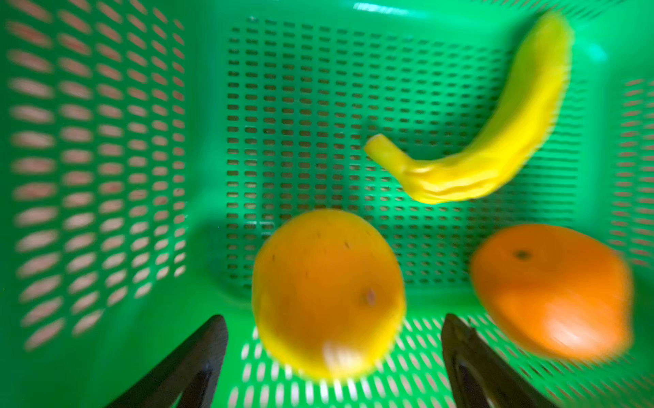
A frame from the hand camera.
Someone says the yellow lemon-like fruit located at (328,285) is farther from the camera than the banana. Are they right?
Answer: no
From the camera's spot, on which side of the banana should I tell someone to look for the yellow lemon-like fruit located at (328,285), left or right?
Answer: left
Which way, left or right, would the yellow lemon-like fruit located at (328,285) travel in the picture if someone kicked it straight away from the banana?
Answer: left
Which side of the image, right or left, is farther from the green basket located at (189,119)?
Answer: right
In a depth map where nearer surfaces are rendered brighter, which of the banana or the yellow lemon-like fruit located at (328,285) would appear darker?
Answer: the banana
